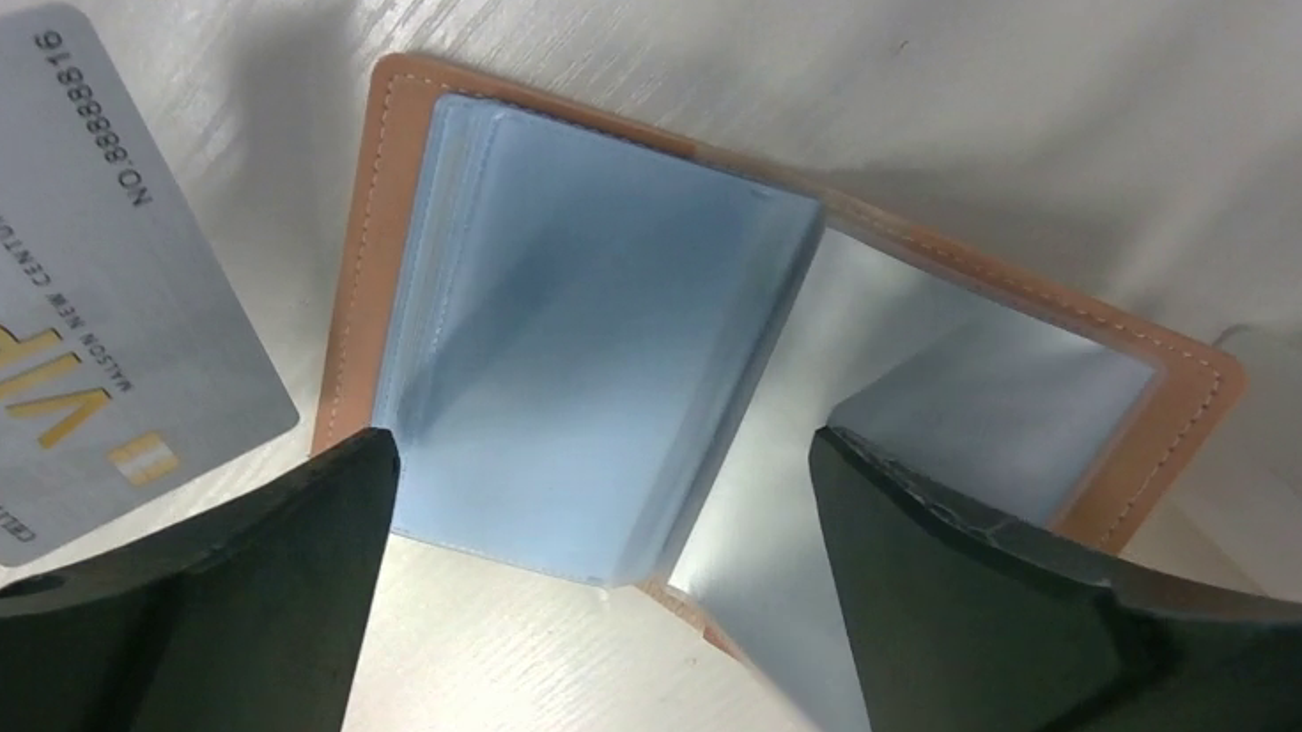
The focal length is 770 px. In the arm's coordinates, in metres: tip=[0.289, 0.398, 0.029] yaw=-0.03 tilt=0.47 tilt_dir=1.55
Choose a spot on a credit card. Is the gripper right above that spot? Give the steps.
Credit card: at (68, 362)
Going straight down, the gripper lands at: (601, 425)
Offset right in the picture ≈ -0.081 m
Offset up in the picture ≈ 0.028 m
Picture right, in the arm's axes = (cos(yaw), sin(yaw)) = (cos(-0.03), sin(-0.03)) = (1.000, -0.030)
Picture up, in the arm's axes = (-sin(yaw), cos(yaw)) = (0.030, 1.000)
Move = offset right × picture right + offset up × picture up = -0.081 × (1.000, -0.030) + 0.028 × (0.030, 1.000) = (-0.080, 0.030) m
Goal = tip + move = (0.289, 0.398) + (-0.080, 0.030) = (0.209, 0.428) m
Distance to move = √((-0.080)² + 0.030²) = 0.085 m
Lined up (within 0.02 m)? 0.085 ≥ 0.02, so no
